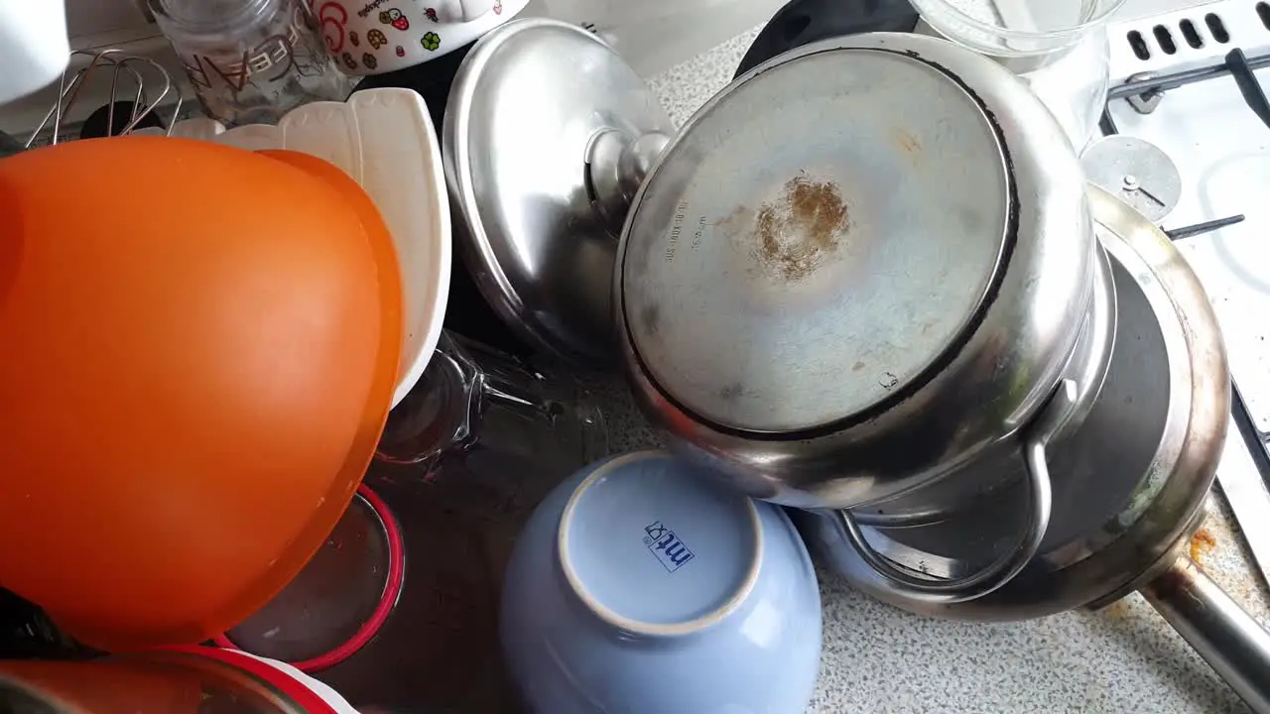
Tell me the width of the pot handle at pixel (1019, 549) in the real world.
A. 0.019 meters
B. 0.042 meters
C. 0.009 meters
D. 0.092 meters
D.
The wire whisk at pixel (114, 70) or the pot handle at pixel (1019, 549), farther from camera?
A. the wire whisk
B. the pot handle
A.
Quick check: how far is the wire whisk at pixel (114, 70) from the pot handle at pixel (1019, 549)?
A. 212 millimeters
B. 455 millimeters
B.
